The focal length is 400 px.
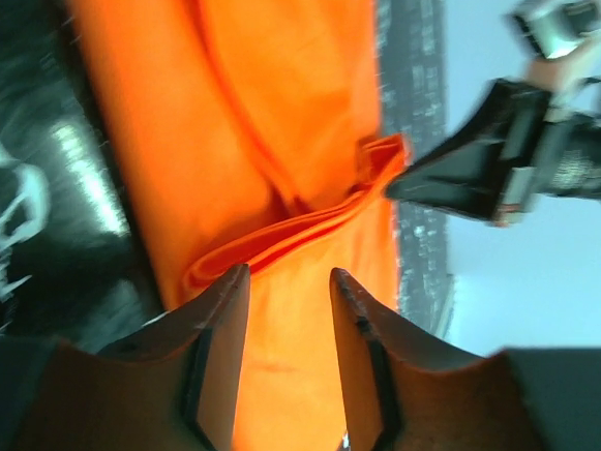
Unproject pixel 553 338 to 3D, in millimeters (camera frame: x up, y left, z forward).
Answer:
(-226, -505, 805)

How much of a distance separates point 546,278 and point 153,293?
2.572 feet

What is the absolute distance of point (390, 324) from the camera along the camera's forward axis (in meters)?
0.089

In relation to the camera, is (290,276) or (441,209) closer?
(290,276)

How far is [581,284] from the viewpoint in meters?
0.717

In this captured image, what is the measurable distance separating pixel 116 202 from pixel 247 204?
6.4 centimetres

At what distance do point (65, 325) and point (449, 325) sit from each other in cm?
82.5

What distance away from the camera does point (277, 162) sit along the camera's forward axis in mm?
194

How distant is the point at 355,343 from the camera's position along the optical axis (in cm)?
10.3

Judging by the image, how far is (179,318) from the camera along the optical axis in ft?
0.296

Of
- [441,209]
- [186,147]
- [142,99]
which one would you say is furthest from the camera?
[441,209]

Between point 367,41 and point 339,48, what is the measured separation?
6.3 centimetres

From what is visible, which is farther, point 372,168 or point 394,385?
point 372,168

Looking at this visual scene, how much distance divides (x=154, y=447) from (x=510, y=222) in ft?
0.986

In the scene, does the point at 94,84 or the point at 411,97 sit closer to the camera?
the point at 94,84

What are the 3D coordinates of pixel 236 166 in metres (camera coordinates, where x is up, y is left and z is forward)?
(0.026, 0.028, 0.177)

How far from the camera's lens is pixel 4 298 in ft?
0.350

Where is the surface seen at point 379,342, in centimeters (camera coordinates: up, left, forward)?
(-2.3, -1.5, 7.8)

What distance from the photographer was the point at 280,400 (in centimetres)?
22.1

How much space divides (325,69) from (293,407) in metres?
0.191

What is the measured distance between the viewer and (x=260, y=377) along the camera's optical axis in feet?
0.669

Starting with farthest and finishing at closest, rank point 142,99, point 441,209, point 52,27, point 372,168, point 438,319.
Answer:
point 438,319 → point 441,209 → point 372,168 → point 142,99 → point 52,27

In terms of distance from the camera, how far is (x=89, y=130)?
122 millimetres
